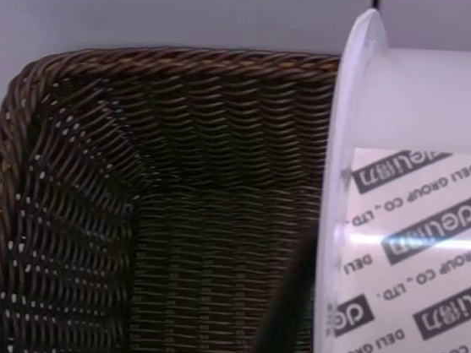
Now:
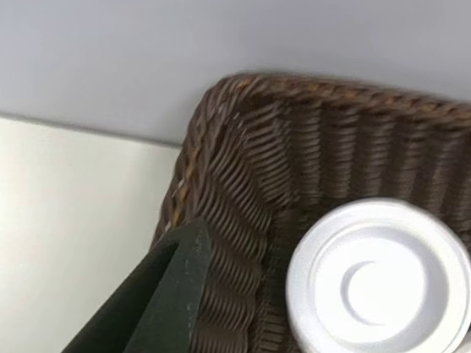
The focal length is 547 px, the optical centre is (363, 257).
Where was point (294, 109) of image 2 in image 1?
[116, 84]
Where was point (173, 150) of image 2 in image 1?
hidden
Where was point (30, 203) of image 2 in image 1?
out of view
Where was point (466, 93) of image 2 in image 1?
[284, 40]
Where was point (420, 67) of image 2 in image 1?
[227, 20]
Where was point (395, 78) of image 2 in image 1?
[208, 35]
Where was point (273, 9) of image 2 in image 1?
out of view
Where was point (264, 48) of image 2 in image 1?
[64, 24]
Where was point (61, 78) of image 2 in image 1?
out of view
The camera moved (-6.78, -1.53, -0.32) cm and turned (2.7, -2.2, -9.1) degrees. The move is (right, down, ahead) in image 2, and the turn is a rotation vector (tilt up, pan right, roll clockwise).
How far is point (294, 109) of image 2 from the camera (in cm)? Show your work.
In image 1: (116, 84)
Lens distortion: small
With the camera's turn undone = (116, 84) rotated by (-2.7, 2.2, 9.1) degrees = (172, 80)
Shift in x = 172 - 294 = -122 px
Pixels from centre = 172 - 363 = -191 px
Depth = (focal length * move right - pixels from centre * move ahead) / shift = (547 * (-6.78) - (-191) * (-0.32)) / (-122) = (-3708.66 - 61.12) / (-122) = -3769.78 / (-122) = 30.9 cm
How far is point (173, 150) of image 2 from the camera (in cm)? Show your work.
In image 1: hidden, so can't triangulate
Estimated depth: about 39.3 cm
